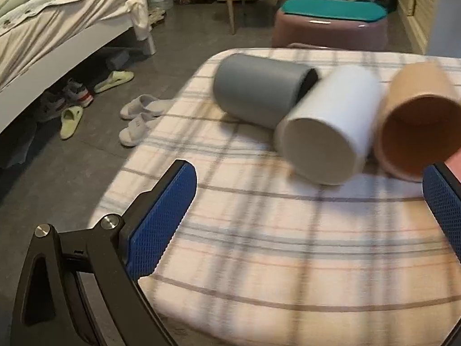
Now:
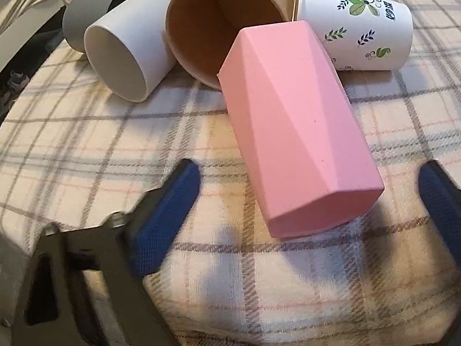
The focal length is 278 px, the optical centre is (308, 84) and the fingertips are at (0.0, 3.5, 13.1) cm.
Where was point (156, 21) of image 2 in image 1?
[360, 118]
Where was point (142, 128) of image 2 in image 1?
[343, 211]
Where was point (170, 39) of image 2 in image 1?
[380, 139]
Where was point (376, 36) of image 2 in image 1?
out of view
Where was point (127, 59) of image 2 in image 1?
[344, 154]
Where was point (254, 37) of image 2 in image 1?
out of view
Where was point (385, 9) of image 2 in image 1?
out of view
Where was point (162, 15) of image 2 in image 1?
[369, 115]
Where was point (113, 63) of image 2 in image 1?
[319, 152]
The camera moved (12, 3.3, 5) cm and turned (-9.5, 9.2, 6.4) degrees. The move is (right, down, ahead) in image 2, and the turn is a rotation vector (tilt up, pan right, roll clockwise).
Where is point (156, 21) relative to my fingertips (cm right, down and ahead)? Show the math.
Same point in image 1: (360, 118)
Lens distortion: too large to triangulate
Depth by eye ≈ 17.2 cm
Right of the camera ≈ -10.8 cm
Down from the camera ≈ -4.5 cm
From the fingertips = (right, down, depth) − fingertips = (-10.8, -4.5, 17.2) − (0.0, 3.5, 13.1) = (-10.8, -8.0, 4.1) cm
Is that point where the fingertips would close? no
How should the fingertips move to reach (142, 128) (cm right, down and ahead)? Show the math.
Same point in image 1: (343, 211)
Lens distortion: too large to triangulate
Depth by eye ≈ 16.9 cm
Right of the camera ≈ -11.7 cm
Down from the camera ≈ 3.1 cm
From the fingertips = (right, down, depth) − fingertips = (-11.7, 3.1, 16.9) − (0.0, 3.5, 13.1) = (-11.7, -0.4, 3.8) cm
Is that point where the fingertips would close? no
